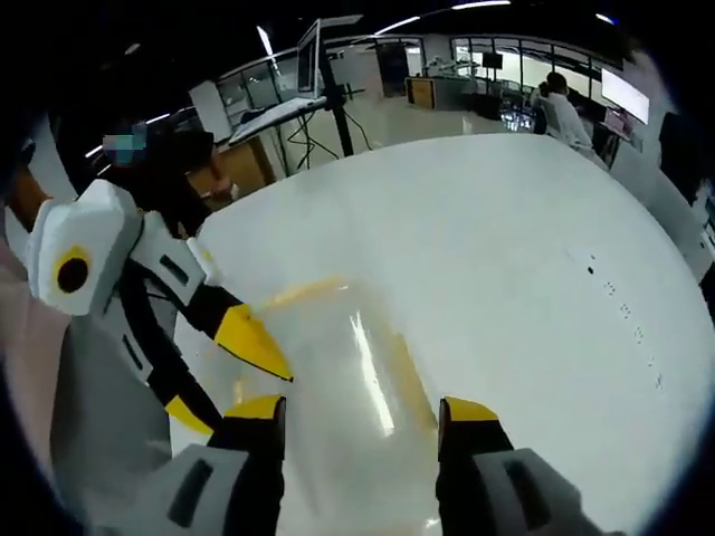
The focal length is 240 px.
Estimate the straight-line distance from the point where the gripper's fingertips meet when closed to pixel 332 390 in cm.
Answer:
7.8

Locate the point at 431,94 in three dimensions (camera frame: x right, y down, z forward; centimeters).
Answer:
(126.0, -331.9, 291.1)

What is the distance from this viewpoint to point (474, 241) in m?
0.265

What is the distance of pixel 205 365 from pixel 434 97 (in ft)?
14.921

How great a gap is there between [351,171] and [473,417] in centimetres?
46.7

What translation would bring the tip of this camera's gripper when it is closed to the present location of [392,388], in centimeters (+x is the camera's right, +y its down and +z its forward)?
(1.7, 3.0, 5.4)

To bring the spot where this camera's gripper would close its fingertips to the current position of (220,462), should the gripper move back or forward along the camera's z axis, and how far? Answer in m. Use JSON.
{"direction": "back", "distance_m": 0.086}

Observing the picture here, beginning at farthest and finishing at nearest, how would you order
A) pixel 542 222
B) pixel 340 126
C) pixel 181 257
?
1. pixel 340 126
2. pixel 542 222
3. pixel 181 257

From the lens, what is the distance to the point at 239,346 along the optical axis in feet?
0.340

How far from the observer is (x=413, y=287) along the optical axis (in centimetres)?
24.0

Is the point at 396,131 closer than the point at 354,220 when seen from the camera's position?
No

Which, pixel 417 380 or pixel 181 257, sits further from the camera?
pixel 417 380

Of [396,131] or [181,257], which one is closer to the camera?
[181,257]

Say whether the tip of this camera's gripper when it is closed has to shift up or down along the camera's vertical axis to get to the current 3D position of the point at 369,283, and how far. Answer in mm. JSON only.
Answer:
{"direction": "up", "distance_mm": 58}

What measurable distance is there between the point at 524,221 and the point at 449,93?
4465mm

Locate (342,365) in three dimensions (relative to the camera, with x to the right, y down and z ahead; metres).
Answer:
(-0.015, 0.071, 0.202)

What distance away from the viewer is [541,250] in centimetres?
23.7

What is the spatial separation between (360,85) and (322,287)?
631.3cm

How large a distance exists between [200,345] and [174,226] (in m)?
0.190

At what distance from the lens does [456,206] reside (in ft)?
1.029

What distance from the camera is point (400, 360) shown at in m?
0.196

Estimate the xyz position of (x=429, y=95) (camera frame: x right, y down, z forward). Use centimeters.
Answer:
(123.8, -334.5, 297.4)

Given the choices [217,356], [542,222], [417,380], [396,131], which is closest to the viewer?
[417,380]

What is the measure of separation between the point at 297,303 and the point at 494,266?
22.7 cm

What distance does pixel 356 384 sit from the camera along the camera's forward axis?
0.621ft

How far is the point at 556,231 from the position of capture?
0.251m

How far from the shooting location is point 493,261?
241 mm
